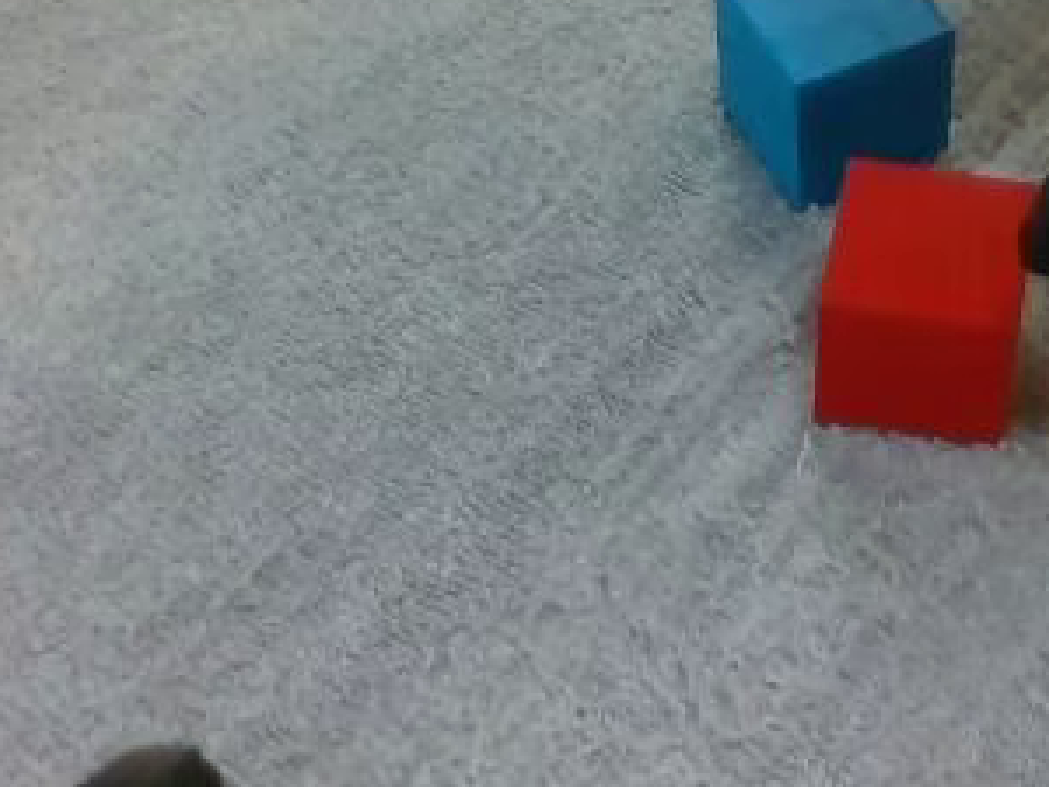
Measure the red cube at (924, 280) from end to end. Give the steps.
Real span ≈ 5.3 cm
Endpoints: (908, 430), (937, 169)
Span in the image = sqrt((937 - 908)^2 + (430 - 169)^2) = 263 px
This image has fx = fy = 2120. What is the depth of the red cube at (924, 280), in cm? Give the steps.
Depth = focal length * real span / span in the image = 2120 * 5.3 / 263 = 42.7 cm
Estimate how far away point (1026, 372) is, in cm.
43.5
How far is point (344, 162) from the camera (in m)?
0.477
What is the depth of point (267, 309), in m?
0.447
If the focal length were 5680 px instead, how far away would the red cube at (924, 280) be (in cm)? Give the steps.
Depth = focal length * real span / span in the image = 5680 * 5.3 / 263 = 114.5 cm
